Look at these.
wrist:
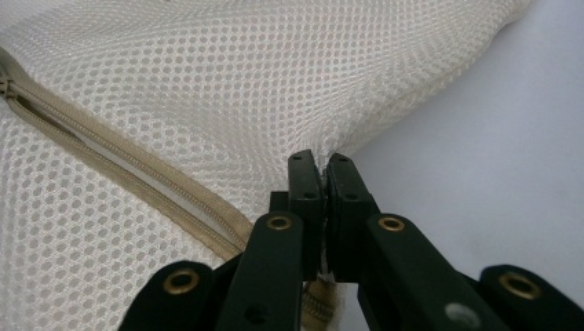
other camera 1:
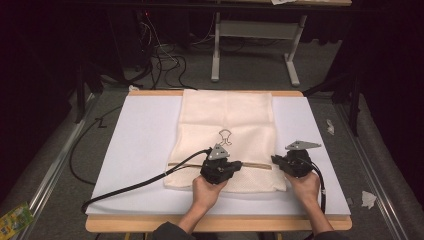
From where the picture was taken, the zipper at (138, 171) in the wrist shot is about 0.126 m away.
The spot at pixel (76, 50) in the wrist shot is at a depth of 0.166 m.
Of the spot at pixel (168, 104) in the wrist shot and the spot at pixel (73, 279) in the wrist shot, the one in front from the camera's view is the spot at pixel (73, 279) in the wrist shot.
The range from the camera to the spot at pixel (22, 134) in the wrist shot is 0.142 m.
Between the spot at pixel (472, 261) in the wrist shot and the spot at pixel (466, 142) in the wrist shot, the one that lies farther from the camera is the spot at pixel (466, 142) in the wrist shot.
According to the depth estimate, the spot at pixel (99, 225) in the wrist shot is 0.114 m from the camera.
